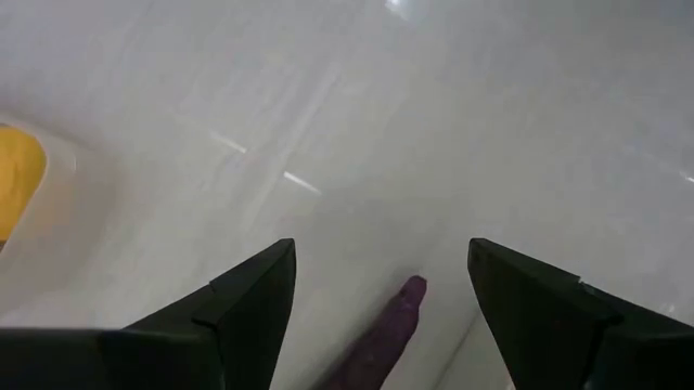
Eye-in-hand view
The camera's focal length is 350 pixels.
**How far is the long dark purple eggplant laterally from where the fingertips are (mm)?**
right: 16 mm

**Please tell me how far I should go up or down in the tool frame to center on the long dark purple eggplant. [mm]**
down: 108 mm

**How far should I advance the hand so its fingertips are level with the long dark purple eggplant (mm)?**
94 mm

